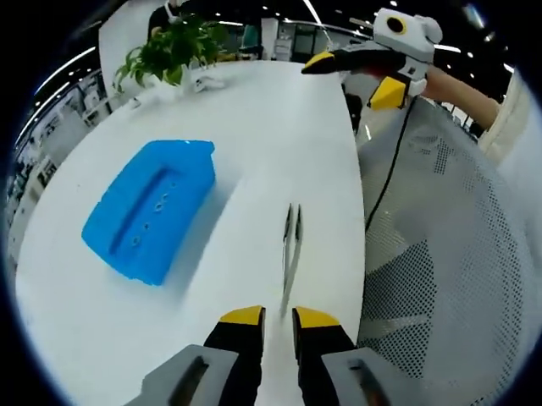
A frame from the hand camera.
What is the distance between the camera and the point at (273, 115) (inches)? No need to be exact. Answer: 13 inches from the camera.
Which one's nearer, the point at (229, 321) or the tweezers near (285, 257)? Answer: The closer one is the point at (229, 321).
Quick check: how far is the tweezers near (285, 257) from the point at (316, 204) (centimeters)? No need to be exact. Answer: Roughly 8 centimeters.
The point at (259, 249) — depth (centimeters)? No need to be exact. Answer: About 18 centimeters.
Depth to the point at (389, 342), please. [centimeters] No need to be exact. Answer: 13 centimeters or so.
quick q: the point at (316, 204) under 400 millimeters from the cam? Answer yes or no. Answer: Yes
